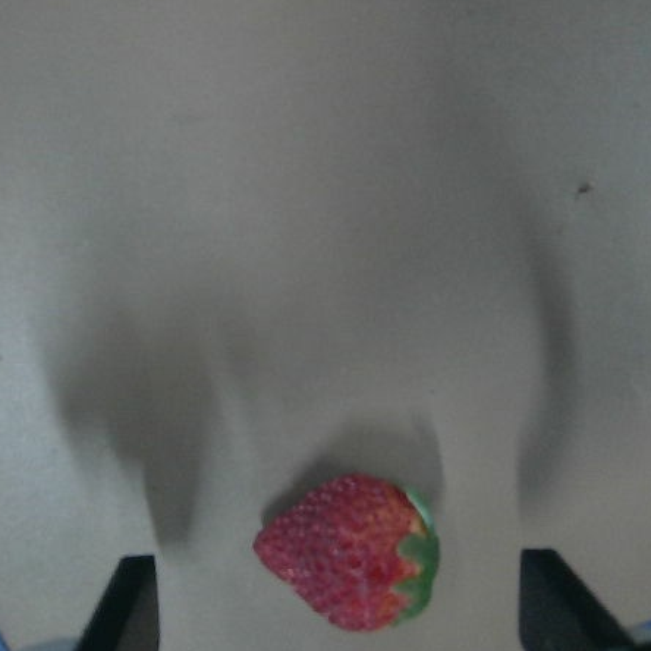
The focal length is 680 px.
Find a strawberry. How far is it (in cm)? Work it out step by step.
Pixel: (355, 547)
Edge pixels: (307, 496), (420, 609)
Apparent span = √((420 − 307)² + (609 − 496)²) = 160 px
Real span ≈ 3.2 cm
Distance from the camera = focal length × real span / apparent span = 680 × 3.2 / 160 = 13.6 cm
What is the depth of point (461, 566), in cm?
17.2
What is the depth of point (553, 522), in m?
0.17
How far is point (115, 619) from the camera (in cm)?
12.1
